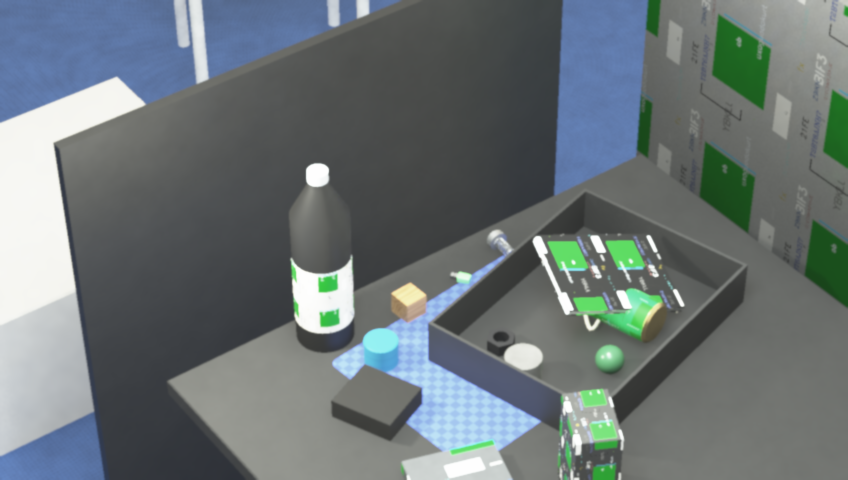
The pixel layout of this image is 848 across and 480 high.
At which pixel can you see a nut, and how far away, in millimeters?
(498, 337), 3081 millimeters

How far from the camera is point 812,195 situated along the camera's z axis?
10.186 ft

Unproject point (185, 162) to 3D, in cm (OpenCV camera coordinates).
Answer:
(-36.6, -11.9, 315.9)

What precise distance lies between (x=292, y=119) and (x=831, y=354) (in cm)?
90.9

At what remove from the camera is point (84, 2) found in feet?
17.23

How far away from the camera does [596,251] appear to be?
309.6 centimetres

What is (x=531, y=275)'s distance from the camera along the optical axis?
320.2 cm

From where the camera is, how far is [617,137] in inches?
189.11

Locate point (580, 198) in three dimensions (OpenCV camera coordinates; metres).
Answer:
(0.246, -0.065, 3.241)

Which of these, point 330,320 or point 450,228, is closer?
point 330,320

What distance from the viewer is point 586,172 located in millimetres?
4703

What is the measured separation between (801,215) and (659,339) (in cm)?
29.7

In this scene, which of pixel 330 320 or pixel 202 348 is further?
pixel 202 348

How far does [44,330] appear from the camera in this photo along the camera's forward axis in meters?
3.92

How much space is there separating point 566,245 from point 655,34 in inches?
16.49

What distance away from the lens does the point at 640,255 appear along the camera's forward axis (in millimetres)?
3131

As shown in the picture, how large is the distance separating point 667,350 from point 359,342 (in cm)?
46.2

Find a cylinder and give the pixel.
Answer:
(381, 349)

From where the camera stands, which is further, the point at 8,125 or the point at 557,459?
the point at 8,125
